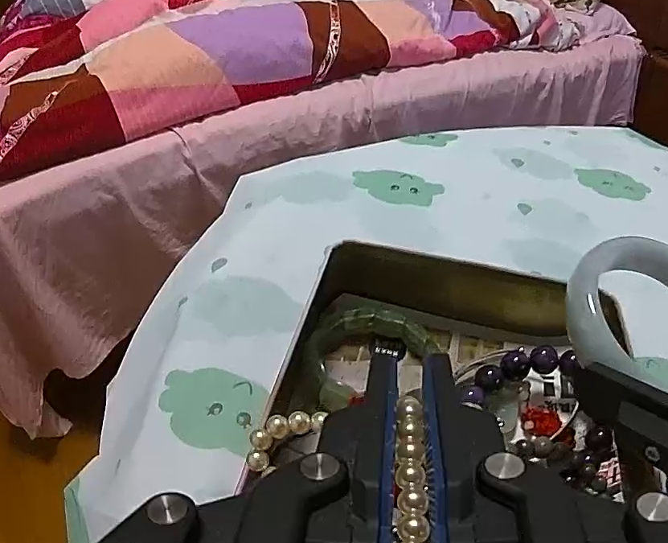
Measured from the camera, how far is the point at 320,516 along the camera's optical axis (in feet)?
0.243

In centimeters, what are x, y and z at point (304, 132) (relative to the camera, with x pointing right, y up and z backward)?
(-5.4, 23.6, -82.6)

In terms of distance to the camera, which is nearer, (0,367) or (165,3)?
(0,367)

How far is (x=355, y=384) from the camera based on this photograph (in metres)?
0.233

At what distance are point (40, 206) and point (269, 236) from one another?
1.684 feet

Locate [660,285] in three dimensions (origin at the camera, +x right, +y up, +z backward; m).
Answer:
(0.220, -0.012, -0.284)

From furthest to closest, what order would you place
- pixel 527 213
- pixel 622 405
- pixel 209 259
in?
pixel 527 213, pixel 209 259, pixel 622 405

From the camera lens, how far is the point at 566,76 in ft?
3.739

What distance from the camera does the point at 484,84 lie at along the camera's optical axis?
1.009m

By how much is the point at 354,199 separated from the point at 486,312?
0.133 m

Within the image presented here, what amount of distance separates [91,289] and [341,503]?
30.34 inches

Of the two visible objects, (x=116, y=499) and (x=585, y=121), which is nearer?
(x=116, y=499)

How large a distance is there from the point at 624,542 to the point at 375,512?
0.132 ft

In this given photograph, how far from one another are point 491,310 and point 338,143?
2.205 feet

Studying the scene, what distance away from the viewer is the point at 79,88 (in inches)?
26.92

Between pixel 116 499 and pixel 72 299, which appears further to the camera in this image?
pixel 72 299

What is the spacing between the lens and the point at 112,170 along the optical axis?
26.72 inches

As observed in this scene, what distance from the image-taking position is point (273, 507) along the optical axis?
0.071 meters

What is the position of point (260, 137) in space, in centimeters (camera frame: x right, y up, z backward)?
(-12.4, 21.8, -79.0)

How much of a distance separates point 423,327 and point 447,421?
0.165 m

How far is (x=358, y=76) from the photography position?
0.917 metres

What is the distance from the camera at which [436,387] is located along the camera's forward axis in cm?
10.7

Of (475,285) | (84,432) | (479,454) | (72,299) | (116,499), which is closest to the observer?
(479,454)
